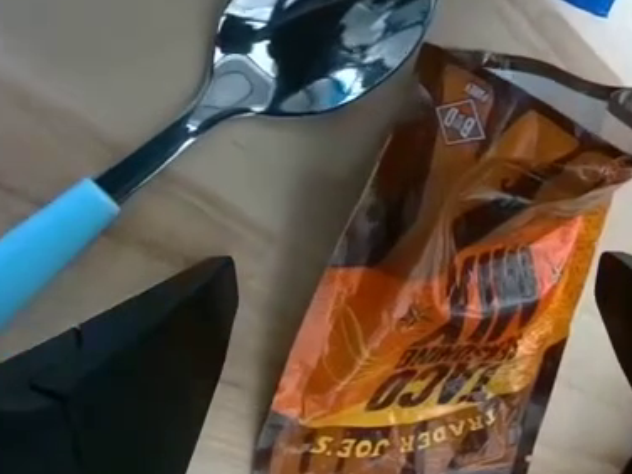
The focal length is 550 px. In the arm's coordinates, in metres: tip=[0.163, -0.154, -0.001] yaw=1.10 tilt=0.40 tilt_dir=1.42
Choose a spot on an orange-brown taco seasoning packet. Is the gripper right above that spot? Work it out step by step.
Orange-brown taco seasoning packet: pixel (468, 296)
Going straight down, the gripper lands at: (429, 285)
Gap right in the picture ≈ 0.005 m
Gap up in the picture ≈ -0.001 m
Picture right, in the arm's axes = (cos(yaw), sin(yaw)) = (cos(1.10), sin(1.10)) = (0.454, 0.891)
Picture up, in the arm's axes = (-sin(yaw), cos(yaw)) = (-0.891, 0.454)
Move = gap right × picture right + gap up × picture up = 0.005 × (0.454, 0.891) + (-0.001) × (-0.891, 0.454) = (0.003, 0.004) m
New position = tip + move = (0.163, -0.154) + (0.003, 0.004) = (0.166, -0.150) m
Length of the move = √(0.003² + 0.004²) = 0.005 m
Lined up (within 0.02 m)? 0.005 < 0.02, so yes
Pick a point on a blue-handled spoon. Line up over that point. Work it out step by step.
Blue-handled spoon: pixel (296, 17)
Going straight down, the gripper lands at: (429, 285)
Gap right in the picture ≈ -0.025 m
Gap up in the picture ≈ 0.050 m
Picture right, in the arm's axes = (cos(yaw), sin(yaw)) = (cos(1.10), sin(1.10)) = (0.454, 0.891)
Picture up, in the arm's axes = (-sin(yaw), cos(yaw)) = (-0.891, 0.454)
Move = gap right × picture right + gap up × picture up = -0.025 × (0.454, 0.891) + 0.050 × (-0.891, 0.454) = (-0.056, 0.000) m
New position = tip + move = (0.163, -0.154) + (-0.056, 0.000) = (0.107, -0.154) m
Length of the move = √((-0.056)² + 0.000²) = 0.056 m
Lined up already (within 0.02 m)? 0.056 ≥ 0.02, so no
